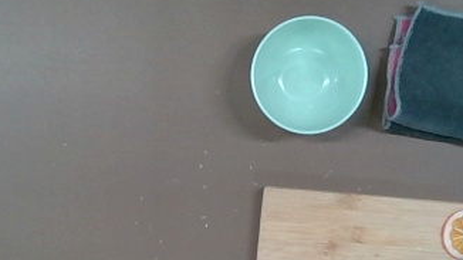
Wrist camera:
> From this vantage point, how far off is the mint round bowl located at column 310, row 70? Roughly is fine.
599 mm.
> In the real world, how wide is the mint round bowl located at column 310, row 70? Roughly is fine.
119 mm.
